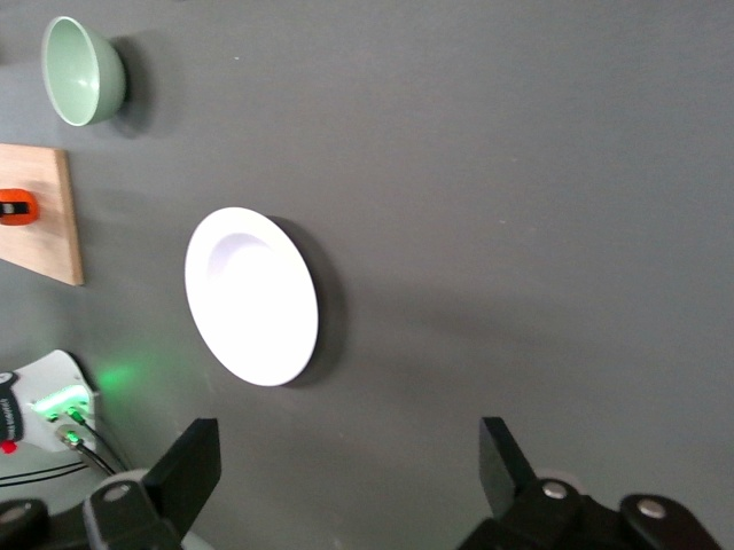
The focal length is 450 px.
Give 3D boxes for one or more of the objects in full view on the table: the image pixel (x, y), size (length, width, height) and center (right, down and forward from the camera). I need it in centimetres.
white plate: [250, 291], [21.1, 20.8, 3.5], [-13.7, 2.5, 54.5] cm

